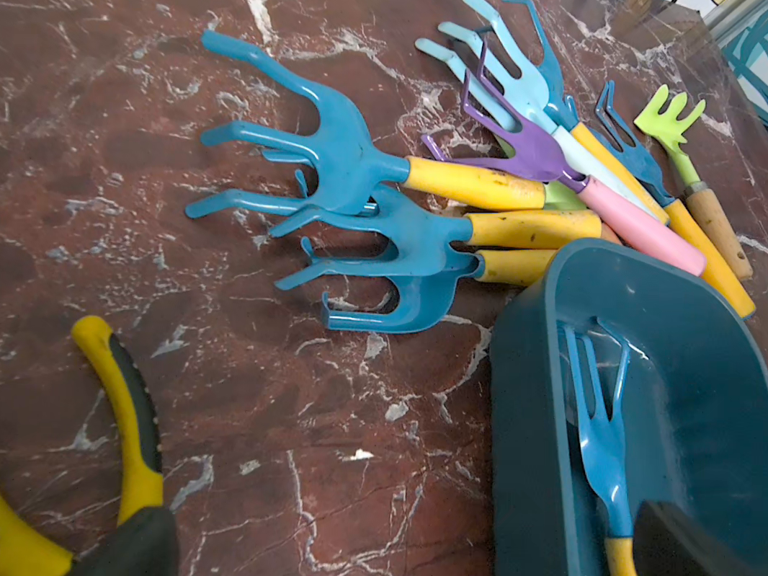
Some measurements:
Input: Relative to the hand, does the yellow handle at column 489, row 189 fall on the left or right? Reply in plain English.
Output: Right, that's it.
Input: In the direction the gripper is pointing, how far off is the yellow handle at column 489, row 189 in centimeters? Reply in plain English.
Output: Roughly 22.2 cm ahead of the tips.
